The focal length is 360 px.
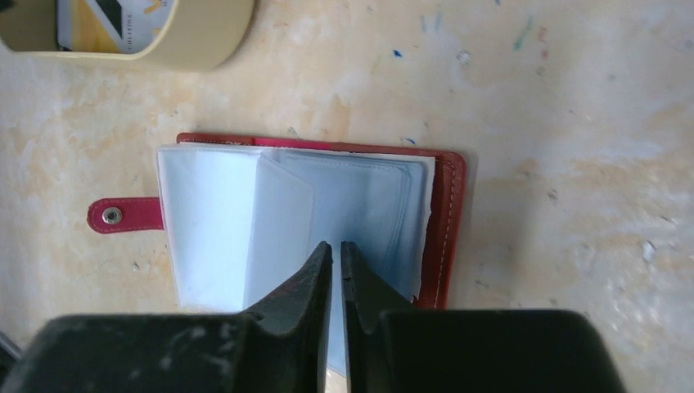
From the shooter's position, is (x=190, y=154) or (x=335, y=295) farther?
(x=190, y=154)

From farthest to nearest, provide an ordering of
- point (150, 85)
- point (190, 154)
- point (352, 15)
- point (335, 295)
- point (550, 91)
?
point (150, 85) > point (190, 154) > point (352, 15) > point (550, 91) > point (335, 295)

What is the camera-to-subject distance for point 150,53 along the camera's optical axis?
14.6 centimetres

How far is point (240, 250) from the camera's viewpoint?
180mm

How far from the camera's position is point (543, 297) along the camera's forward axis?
0.403 ft

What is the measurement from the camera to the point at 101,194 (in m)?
0.265

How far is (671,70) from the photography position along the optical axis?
0.099m

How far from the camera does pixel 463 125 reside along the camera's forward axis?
12.9 centimetres

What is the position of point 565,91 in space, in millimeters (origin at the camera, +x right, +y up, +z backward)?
(70, 34, -112)

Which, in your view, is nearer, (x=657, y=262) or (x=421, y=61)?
(x=657, y=262)

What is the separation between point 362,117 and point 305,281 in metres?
0.078

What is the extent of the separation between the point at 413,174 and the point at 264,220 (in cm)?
7.7

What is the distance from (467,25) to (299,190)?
0.304ft

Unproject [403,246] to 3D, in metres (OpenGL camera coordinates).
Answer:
(0.022, -0.018, -0.138)

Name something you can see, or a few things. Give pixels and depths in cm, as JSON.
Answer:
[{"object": "open card holder", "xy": [286, 205], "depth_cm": 16.3}]

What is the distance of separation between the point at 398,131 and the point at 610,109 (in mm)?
69

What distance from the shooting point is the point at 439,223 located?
134 mm

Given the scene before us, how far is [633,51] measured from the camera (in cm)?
10.2
